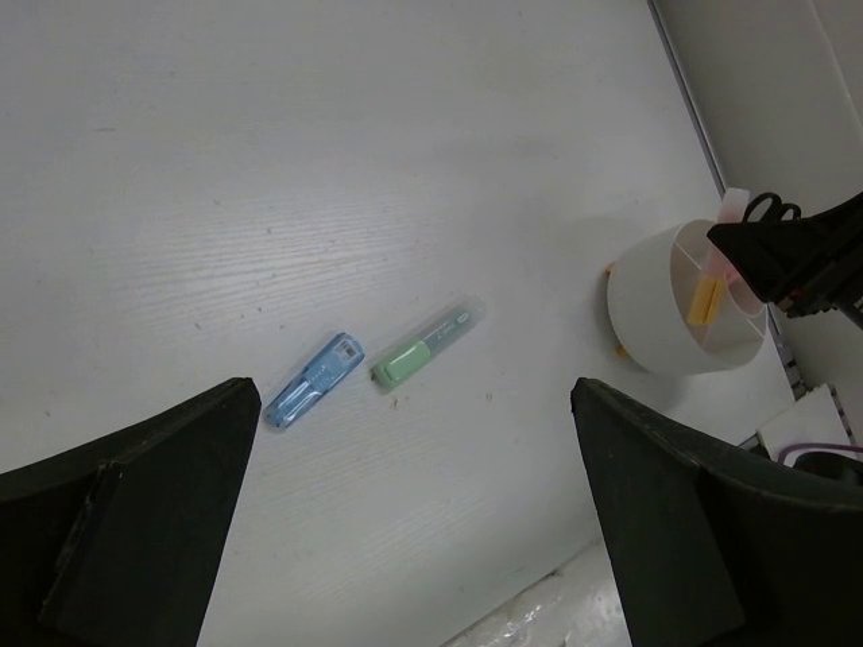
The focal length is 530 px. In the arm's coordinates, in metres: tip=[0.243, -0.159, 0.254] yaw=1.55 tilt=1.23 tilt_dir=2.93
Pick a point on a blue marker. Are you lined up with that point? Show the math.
Blue marker: at (343, 353)
Going straight down, the gripper lands at: (257, 446)
Error right in the image ≈ 0.054 m
Error up in the image ≈ 0.067 m
Image right, in the arm's axes = (cos(yaw), sin(yaw)) = (cos(1.55), sin(1.55)) = (0.021, 1.000)
Image up, in the arm's axes = (-sin(yaw), cos(yaw)) = (-1.000, 0.021)
Move = error right × image right + error up × image up = 0.054 × (0.021, 1.000) + 0.067 × (-1.000, 0.021) = (-0.066, 0.055) m
New position = tip + move = (0.243, -0.159) + (-0.066, 0.055) = (0.177, -0.104) m
Length of the move = √((-0.066)² + 0.055²) = 0.086 m
Lined up (within 0.02 m)? 0.086 ≥ 0.02, so no
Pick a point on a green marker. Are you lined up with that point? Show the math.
Green marker: at (421, 349)
Going straight down, the gripper lands at: (257, 446)
Error right in the image ≈ 0.117 m
Error up in the image ≈ 0.078 m
Image right, in the arm's axes = (cos(yaw), sin(yaw)) = (cos(1.55), sin(1.55)) = (0.021, 1.000)
Image up, in the arm's axes = (-sin(yaw), cos(yaw)) = (-1.000, 0.021)
Move = error right × image right + error up × image up = 0.117 × (0.021, 1.000) + 0.078 × (-1.000, 0.021) = (-0.076, 0.119) m
New position = tip + move = (0.243, -0.159) + (-0.076, 0.119) = (0.167, -0.040) m
Length of the move = √((-0.076)² + 0.119²) = 0.141 m
Lined up (within 0.02 m)? 0.141 ≥ 0.02, so no
